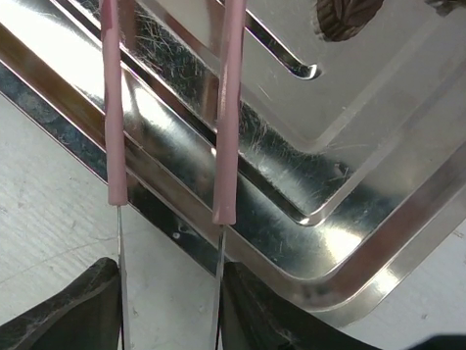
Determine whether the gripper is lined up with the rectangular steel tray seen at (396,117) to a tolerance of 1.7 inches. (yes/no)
no
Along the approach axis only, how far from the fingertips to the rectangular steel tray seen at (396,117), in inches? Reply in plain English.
The forward distance from the fingertips along the tool axis to the rectangular steel tray seen at (396,117) is 2.6 inches.
